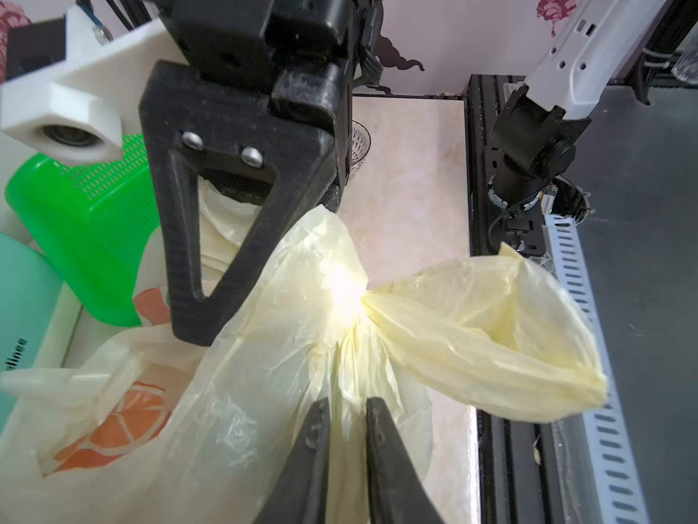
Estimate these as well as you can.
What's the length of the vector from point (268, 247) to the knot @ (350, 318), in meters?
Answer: 0.040 m
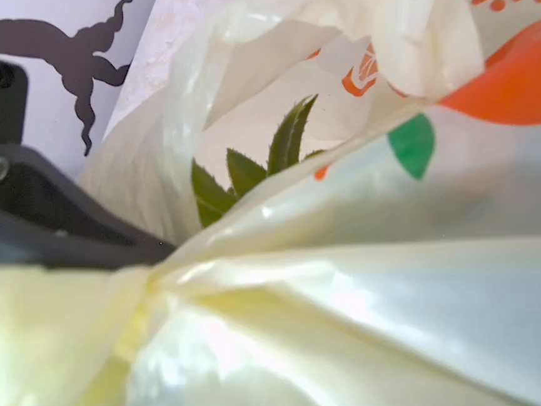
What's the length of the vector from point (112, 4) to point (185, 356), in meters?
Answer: 0.689 m
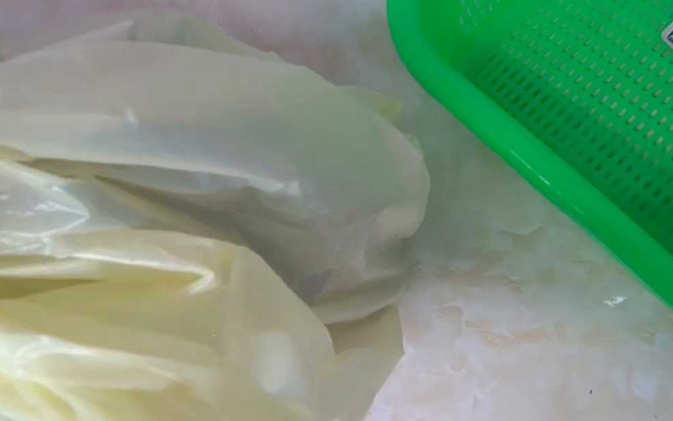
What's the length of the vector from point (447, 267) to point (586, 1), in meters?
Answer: 0.198 m
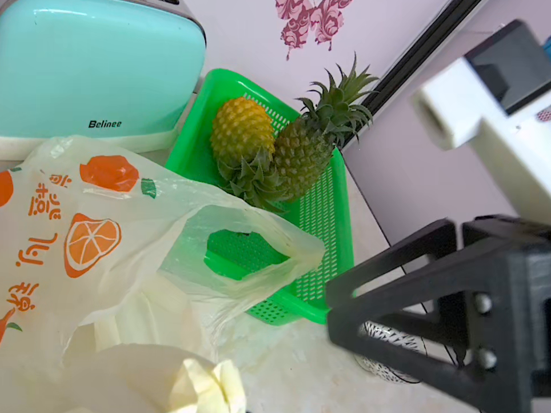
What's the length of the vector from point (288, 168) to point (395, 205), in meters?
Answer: 0.374 m
